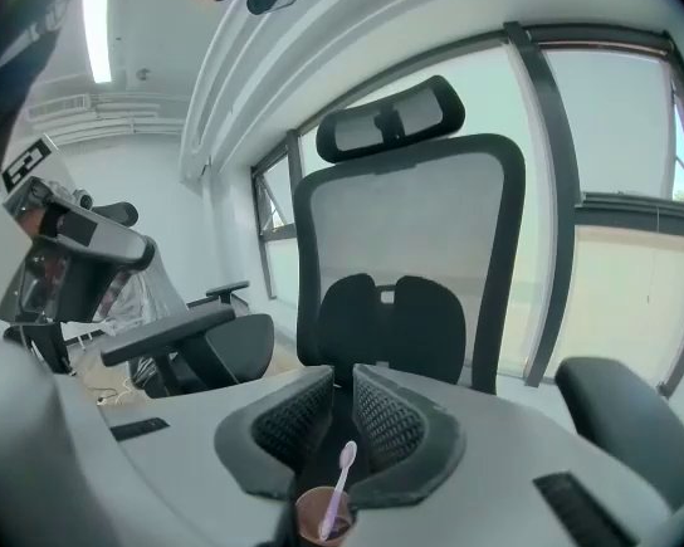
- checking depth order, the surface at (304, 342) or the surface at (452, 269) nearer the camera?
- the surface at (452, 269)
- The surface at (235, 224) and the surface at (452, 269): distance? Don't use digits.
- two thousand three hundred fifty-four millimetres
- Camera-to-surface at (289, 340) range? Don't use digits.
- one thousand five hundred sixty-eight millimetres
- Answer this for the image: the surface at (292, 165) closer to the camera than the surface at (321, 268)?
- nope
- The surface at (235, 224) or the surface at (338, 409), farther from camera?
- the surface at (235, 224)
